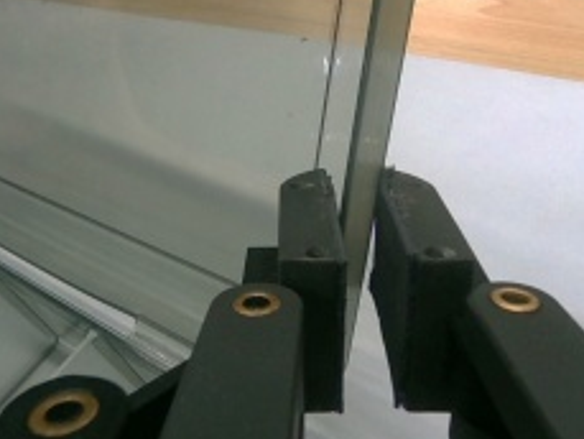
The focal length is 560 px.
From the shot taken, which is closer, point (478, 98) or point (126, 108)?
point (126, 108)

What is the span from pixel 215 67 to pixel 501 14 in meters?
0.210

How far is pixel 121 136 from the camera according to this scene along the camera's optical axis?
5.92 inches

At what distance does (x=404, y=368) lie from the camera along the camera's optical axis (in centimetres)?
8.2

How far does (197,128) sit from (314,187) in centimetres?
4.6

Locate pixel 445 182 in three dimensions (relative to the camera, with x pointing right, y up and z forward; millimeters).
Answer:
(51, 12, 184)

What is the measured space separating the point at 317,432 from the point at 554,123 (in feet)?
0.437

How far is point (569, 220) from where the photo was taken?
163 mm

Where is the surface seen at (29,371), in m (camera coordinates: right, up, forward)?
(-0.079, -0.046, 0.168)

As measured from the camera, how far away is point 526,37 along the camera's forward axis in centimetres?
26.4

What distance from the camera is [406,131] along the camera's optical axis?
0.205 metres

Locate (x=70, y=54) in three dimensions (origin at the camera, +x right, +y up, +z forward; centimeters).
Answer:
(-6.0, 4.5, 15.3)

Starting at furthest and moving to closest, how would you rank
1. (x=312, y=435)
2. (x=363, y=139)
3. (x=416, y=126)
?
(x=416, y=126) → (x=312, y=435) → (x=363, y=139)

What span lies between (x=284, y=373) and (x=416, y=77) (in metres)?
0.188

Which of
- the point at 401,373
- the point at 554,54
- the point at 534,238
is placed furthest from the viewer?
the point at 554,54

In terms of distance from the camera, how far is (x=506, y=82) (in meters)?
0.211

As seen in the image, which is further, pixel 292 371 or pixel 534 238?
pixel 534 238

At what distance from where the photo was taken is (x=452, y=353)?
3.11 inches

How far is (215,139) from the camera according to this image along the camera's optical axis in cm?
13.3

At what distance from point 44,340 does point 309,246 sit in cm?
12.2

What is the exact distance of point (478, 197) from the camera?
176 millimetres

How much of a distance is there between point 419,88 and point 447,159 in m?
0.043
